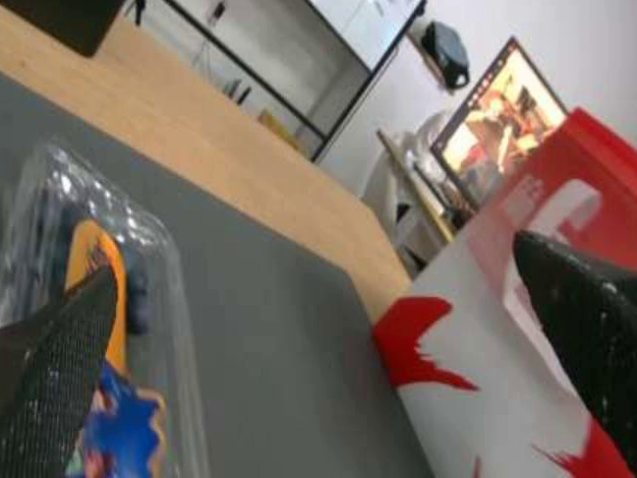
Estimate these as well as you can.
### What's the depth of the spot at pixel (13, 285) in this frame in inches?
9.3

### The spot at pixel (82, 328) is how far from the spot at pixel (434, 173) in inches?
63.7

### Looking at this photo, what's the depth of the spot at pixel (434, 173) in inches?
64.9

